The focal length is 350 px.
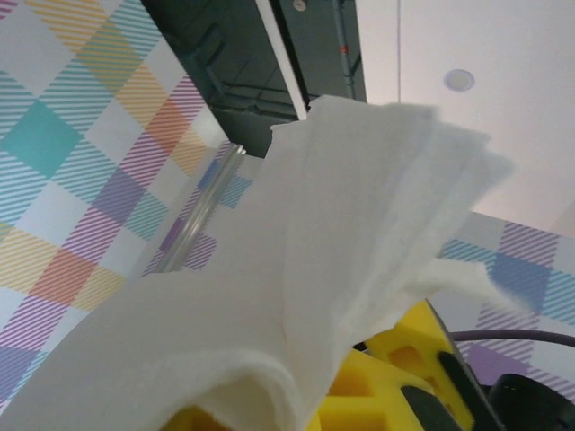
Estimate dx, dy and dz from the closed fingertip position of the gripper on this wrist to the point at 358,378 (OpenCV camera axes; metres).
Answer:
(0.014, -0.003, -0.023)

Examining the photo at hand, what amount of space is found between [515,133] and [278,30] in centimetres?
140.9

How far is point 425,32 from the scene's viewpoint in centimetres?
159.3

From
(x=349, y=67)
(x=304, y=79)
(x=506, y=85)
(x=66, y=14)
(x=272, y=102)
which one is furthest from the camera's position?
(x=272, y=102)

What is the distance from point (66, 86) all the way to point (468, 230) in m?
0.76

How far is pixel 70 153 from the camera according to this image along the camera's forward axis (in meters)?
0.57

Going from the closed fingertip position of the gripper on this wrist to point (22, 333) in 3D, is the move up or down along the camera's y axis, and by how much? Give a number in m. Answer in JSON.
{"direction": "down", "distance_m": 0.163}

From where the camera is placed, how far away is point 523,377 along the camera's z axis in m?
0.22

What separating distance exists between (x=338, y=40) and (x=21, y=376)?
217.5cm

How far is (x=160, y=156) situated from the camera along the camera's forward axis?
2.443 ft

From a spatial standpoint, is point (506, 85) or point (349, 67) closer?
point (506, 85)

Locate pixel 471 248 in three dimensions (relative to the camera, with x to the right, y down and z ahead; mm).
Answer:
(369, 62, 686)

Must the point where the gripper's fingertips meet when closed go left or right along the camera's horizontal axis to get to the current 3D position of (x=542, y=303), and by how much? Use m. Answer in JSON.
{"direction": "right", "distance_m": 0.463}

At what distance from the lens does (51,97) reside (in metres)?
0.53

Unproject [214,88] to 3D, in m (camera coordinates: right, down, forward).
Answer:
(-0.615, -1.159, 3.176)

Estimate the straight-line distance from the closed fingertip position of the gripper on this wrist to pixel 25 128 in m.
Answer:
0.58

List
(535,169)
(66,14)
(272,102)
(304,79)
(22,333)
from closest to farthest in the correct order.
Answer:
(66,14)
(22,333)
(535,169)
(304,79)
(272,102)

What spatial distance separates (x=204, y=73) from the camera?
117.72 inches

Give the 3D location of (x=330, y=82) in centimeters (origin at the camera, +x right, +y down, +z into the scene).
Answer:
(33.7, -95.2, 248.7)

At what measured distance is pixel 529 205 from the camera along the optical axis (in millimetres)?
2145

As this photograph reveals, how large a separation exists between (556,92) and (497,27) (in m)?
0.40

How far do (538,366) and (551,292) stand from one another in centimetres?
14.0

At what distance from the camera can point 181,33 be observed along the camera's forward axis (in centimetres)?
294.3

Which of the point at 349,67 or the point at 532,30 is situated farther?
the point at 349,67

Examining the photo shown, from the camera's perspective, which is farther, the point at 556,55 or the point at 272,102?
the point at 272,102

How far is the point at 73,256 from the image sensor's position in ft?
2.08

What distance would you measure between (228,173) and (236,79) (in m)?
2.58
